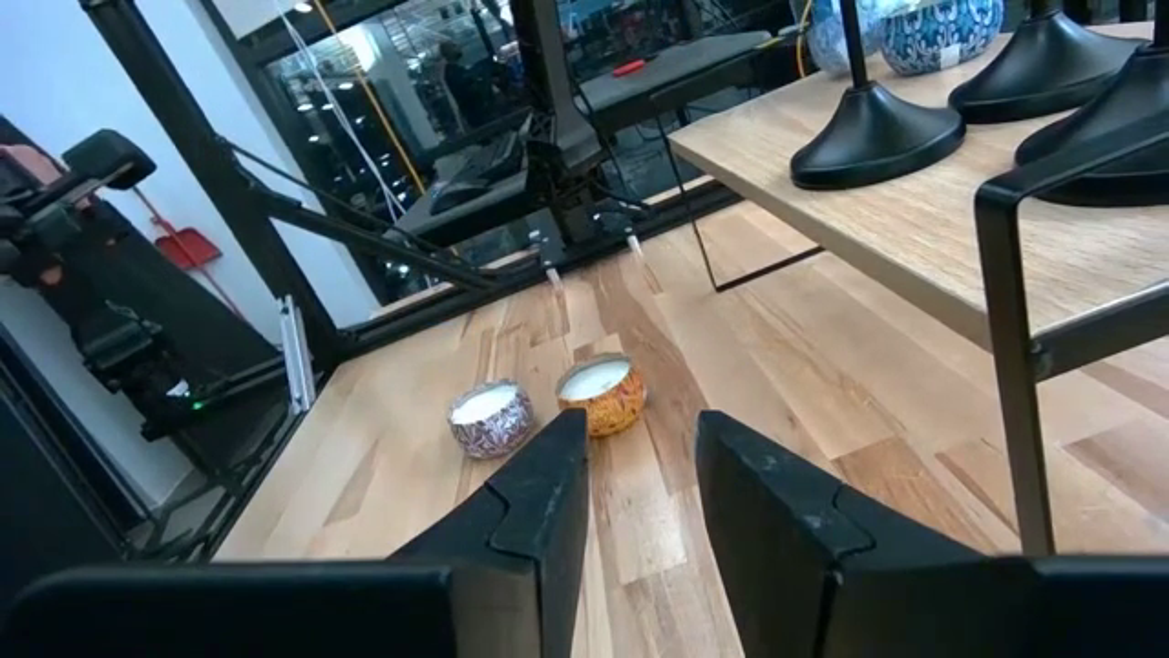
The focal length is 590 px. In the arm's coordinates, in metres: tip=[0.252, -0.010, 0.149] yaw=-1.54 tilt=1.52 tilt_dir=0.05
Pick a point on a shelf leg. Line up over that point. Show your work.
Shelf leg: pixel (1018, 348)
Spot straight below the gripper: below the picture
Gap right in the picture ≈ 0.078 m
Gap up in the picture ≈ 0.024 m
Picture right, in the arm's axes = (cos(yaw), sin(yaw)) = (cos(-1.54), sin(-1.54)) = (0.031, -1.000)
Picture up, in the arm's axes = (-sin(yaw), cos(yaw)) = (1.000, 0.031)
Move = gap right * picture right + gap up * picture up = 0.078 * (0.031, -1.000) + 0.024 * (1.000, 0.031) = (0.026, -0.077) m
Goal = tip + move = (0.252, -0.010) + (0.026, -0.077) = (0.278, -0.087) m
Distance to move = sqrt(0.026^2 + (-0.077)^2) = 0.081 m
Lined up to begin with (within 0.02 m)? 0.081 >= 0.02, so no
